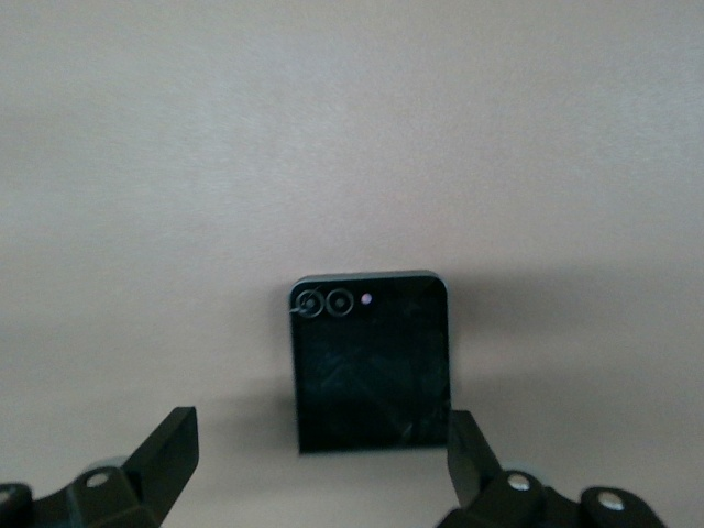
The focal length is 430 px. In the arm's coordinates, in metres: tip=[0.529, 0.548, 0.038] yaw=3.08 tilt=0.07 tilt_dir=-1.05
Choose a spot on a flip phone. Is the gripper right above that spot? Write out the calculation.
Flip phone: pixel (372, 361)
Spot straight below the gripper: (333, 390)
Gap right in the image ≈ 0.018 m
Gap up in the image ≈ 0.013 m
Image right, in the arm's axes = (cos(yaw), sin(yaw)) = (cos(3.08), sin(3.08)) = (-0.998, 0.062)
Image up, in the arm's axes = (-sin(yaw), cos(yaw)) = (-0.062, -0.998)
Move = gap right × image right + gap up × image up = 0.018 × (-0.998, 0.062) + 0.013 × (-0.062, -0.998) = (-0.019, -0.012) m
Target = tip + move = (0.529, 0.548) + (-0.019, -0.012) = (0.510, 0.536) m
Distance to move = √((-0.019)² + (-0.012)²) = 0.022 m
Lined up (within 0.02 m)? 0.022 ≥ 0.02, so no
